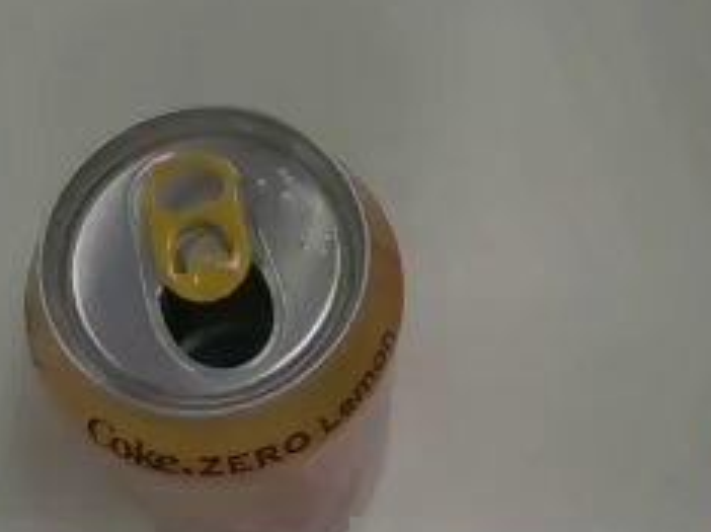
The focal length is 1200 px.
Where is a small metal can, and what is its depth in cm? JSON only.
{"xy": [238, 326], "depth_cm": 19.4}
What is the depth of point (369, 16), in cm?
37.0
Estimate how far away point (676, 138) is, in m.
0.345
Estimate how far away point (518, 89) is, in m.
0.355
